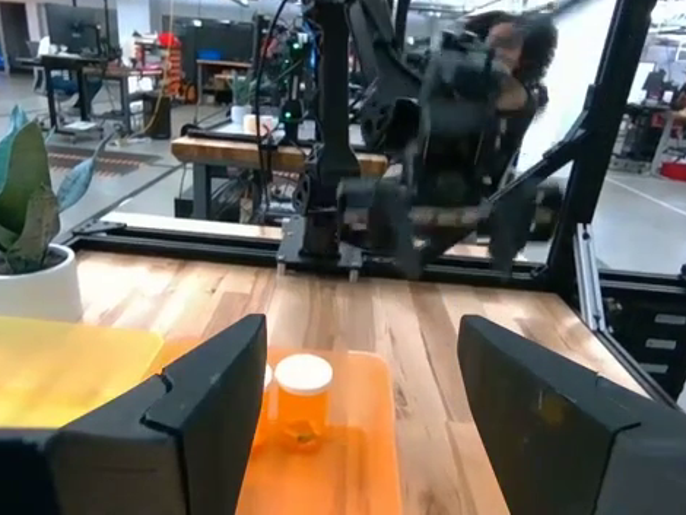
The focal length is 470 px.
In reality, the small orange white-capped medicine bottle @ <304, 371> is 4.1 centimetres wide.
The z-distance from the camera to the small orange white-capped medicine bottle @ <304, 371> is 37.9 centimetres.
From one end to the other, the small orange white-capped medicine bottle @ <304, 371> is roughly 8.0 centimetres.
